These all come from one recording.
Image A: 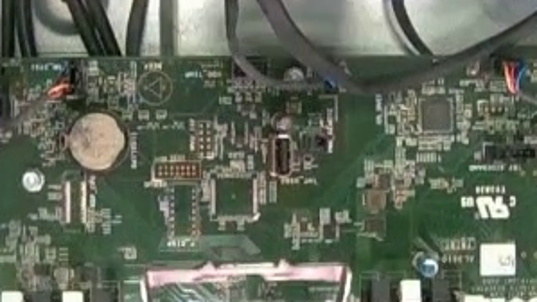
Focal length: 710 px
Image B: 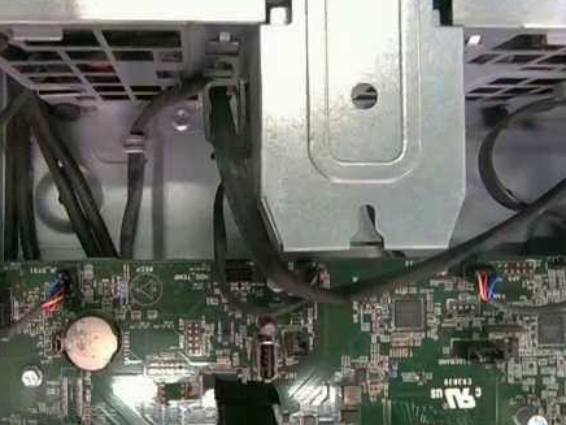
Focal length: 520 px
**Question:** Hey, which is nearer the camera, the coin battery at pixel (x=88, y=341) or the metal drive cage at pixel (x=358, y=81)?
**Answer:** the metal drive cage

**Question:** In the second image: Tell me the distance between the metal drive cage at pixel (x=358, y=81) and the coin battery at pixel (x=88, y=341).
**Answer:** 13.4 cm

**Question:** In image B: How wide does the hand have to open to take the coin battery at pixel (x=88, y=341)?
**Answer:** 2.0 cm

